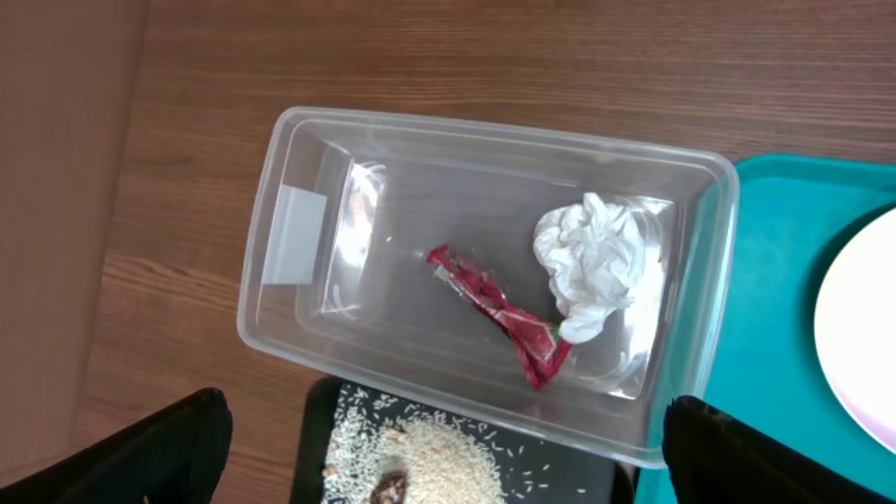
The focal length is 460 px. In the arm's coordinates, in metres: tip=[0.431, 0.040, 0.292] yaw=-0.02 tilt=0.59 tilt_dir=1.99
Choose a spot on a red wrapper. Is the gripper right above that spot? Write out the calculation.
Red wrapper: pixel (542, 350)
Where the gripper would land: (542, 321)
Offset right in the image: about -0.001 m
Offset up in the image: about -0.022 m
Image right, in the arm's axes = (cos(yaw), sin(yaw)) = (cos(-0.02), sin(-0.02)) = (1.000, -0.020)
Image up, in the arm's axes = (-sin(yaw), cos(yaw)) = (0.020, 1.000)
Move = offset right * image right + offset up * image up = -0.001 * (1.000, -0.020) + (-0.022) * (0.020, 1.000) = (-0.001, -0.022) m
Goal = tip + move = (0.431, 0.040) + (-0.001, -0.022) = (0.430, 0.018) m
Length of the move = sqrt((-0.001)^2 + (-0.022)^2) = 0.022 m
Lined up (within 0.02 m)? 0.022 >= 0.02, so no
